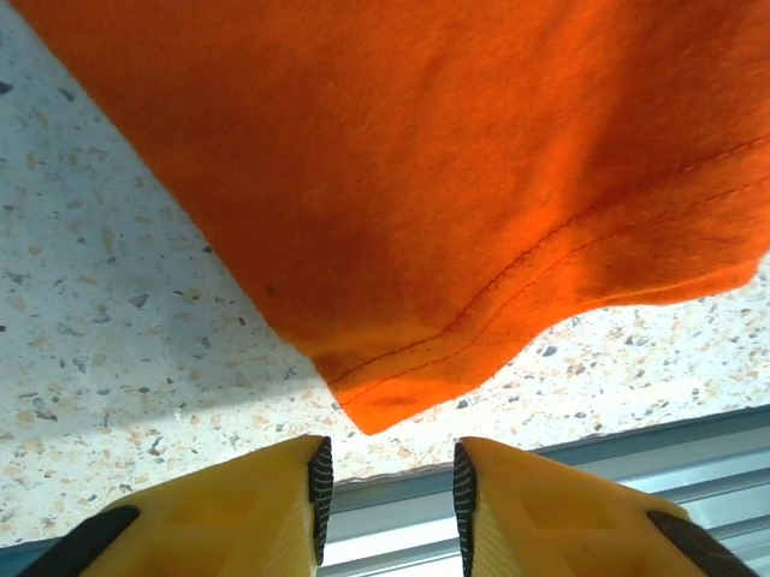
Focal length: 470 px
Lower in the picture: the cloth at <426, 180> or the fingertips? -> The fingertips are lower in the picture.
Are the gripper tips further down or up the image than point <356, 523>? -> In the image, the gripper tips appear further up.
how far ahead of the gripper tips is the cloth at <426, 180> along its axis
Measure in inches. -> Something like 0.9 inches.
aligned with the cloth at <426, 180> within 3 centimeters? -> no
